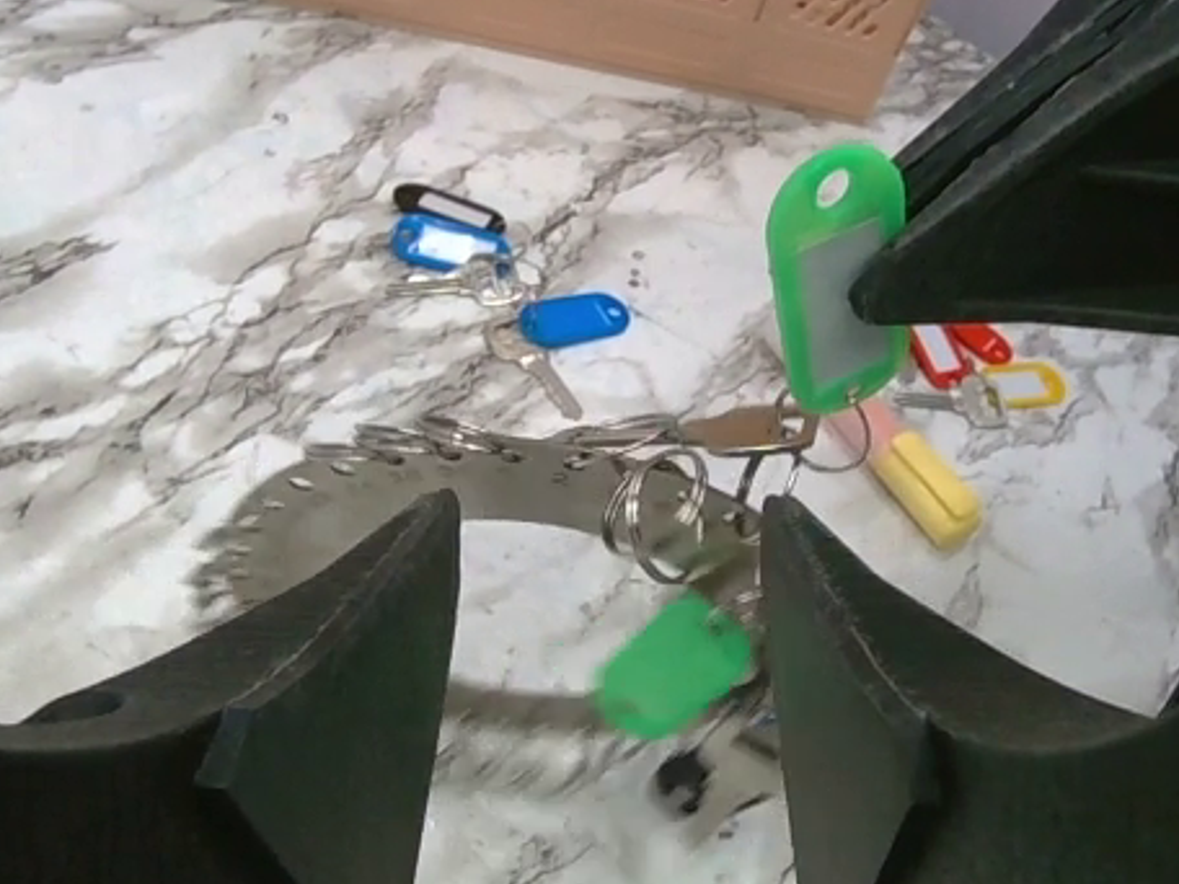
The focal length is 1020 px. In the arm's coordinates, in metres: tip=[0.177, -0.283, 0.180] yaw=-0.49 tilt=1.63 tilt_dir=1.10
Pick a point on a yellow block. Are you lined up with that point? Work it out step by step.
Yellow block: pixel (926, 489)
Spot straight below the gripper: (449, 881)
Gap right in the picture ≈ 0.158 m
Gap up in the picture ≈ 0.149 m
Picture right, in the arm's axes = (cos(yaw), sin(yaw)) = (cos(-0.49), sin(-0.49)) = (0.882, -0.471)
Picture up, in the arm's axes = (-sin(yaw), cos(yaw)) = (0.471, 0.882)
Move = gap right × picture right + gap up × picture up = 0.158 × (0.882, -0.471) + 0.149 × (0.471, 0.882) = (0.210, 0.057) m
New position = tip + move = (0.177, -0.283) + (0.210, 0.057) = (0.387, -0.226) m
Length of the move = √(0.210² + 0.057²) = 0.218 m
Lined up (within 0.02 m)? 0.218 ≥ 0.02, so no
